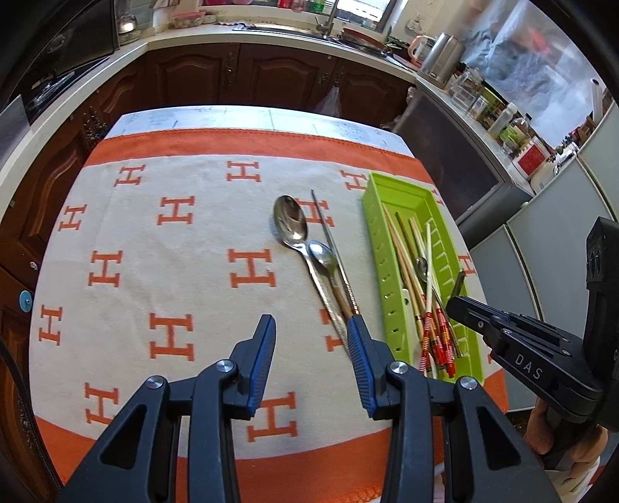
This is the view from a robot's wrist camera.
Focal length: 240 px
Prompt: Work out how far the spot at 219,202 is from the camera's viewpoint.
Response: Approximately 27.4 centimeters

Prompt: I'd like the distance from the camera to the spot at 370,288.
Response: Approximately 27.4 centimeters

Prompt: I need to know which is nearer the camera, the spot at 362,165 or the spot at 248,235.
Response: The spot at 248,235

Prompt: Estimate how far from the lens the spot at 290,147 is.
Response: Approximately 36.1 centimeters

Prompt: Find out if the spot at 231,198 is farther than 10 centimeters from the camera
Write 1 for yes and 0 for no.
Response: 1

